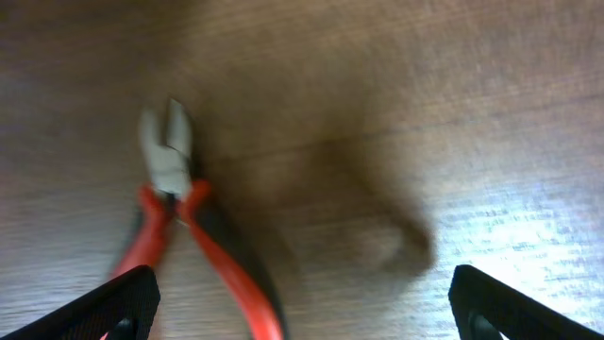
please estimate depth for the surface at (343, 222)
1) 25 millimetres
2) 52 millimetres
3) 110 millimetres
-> 3)
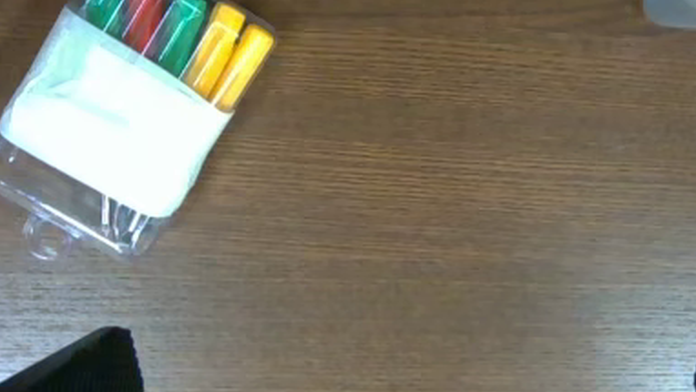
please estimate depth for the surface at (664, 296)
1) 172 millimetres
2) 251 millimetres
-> 2)
